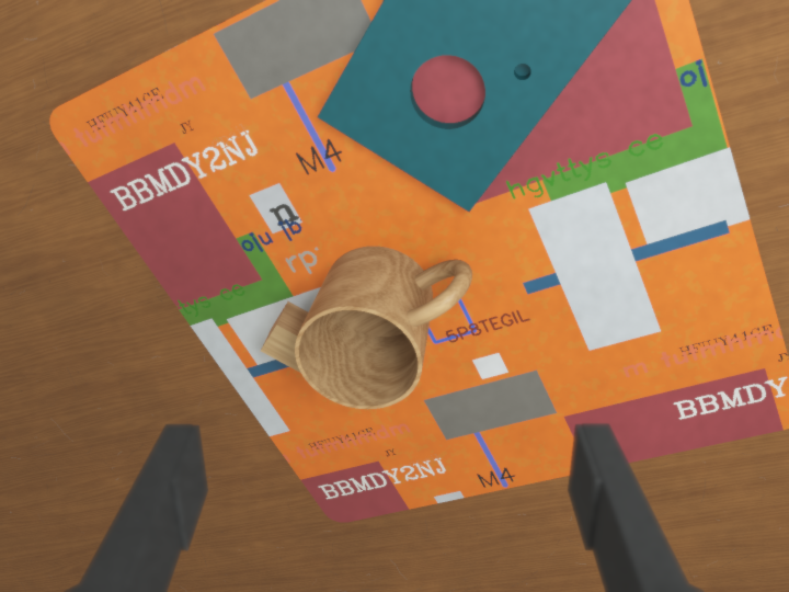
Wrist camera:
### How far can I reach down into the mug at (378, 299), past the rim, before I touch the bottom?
around 6.7 centimeters

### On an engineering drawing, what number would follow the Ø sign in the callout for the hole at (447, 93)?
around 4.0 centimeters

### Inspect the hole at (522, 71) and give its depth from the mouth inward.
around 0.7 centimeters

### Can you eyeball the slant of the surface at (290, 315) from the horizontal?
around 90 deg

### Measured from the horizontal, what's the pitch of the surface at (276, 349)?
around 0 deg

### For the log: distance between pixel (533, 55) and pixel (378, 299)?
around 15.0 centimeters

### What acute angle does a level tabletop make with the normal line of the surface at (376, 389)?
around 1 deg

